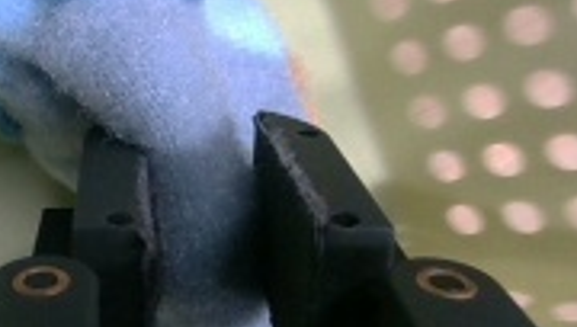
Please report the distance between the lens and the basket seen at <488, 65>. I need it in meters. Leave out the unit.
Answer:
0.175
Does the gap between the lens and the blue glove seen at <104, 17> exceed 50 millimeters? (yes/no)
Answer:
Yes.
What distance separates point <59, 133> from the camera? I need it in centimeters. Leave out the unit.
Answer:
8.7
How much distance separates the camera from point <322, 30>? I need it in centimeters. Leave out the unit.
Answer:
19.8
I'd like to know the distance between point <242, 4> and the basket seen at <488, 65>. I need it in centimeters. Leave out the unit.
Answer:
8.6
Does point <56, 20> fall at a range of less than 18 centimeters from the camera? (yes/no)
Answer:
Yes.
